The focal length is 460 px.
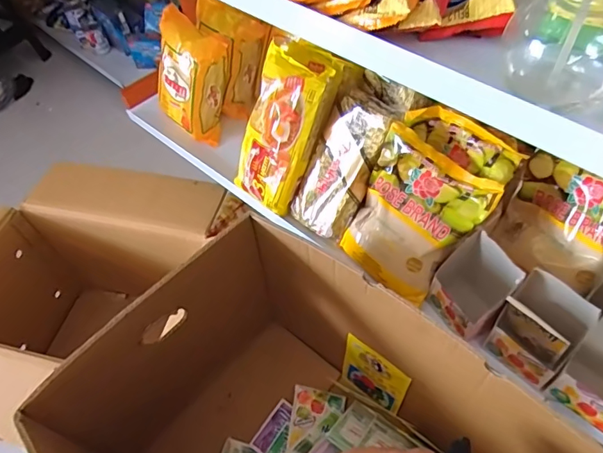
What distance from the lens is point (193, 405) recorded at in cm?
67.3

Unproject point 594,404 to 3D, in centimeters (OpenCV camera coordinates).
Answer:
(32.4, 19.6, 49.4)

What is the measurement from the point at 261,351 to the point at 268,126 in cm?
34.5

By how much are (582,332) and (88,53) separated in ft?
6.591

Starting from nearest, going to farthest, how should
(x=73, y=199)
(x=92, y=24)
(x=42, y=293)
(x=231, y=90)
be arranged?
(x=231, y=90) → (x=73, y=199) → (x=42, y=293) → (x=92, y=24)

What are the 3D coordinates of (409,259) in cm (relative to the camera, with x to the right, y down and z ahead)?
(14.2, 4.3, 59.7)

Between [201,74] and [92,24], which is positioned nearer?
[201,74]

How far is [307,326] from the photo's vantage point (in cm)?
72.6

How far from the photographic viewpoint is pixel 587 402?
1.635ft

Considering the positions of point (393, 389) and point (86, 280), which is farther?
point (86, 280)

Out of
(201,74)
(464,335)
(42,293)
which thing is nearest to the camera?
(464,335)

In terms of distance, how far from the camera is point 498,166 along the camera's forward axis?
1.903 ft

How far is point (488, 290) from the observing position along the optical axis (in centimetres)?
60.3

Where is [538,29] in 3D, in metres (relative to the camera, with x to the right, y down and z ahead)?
(0.178, -0.148, 0.338)

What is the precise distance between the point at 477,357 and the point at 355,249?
25.8 centimetres

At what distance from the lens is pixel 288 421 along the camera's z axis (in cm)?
66.0

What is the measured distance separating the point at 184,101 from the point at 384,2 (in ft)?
1.627

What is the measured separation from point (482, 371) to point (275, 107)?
1.440ft

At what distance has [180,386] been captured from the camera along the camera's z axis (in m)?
0.638

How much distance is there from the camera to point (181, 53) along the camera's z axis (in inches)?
29.93

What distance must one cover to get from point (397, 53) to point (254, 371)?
0.509 meters

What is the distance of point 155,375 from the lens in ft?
1.914
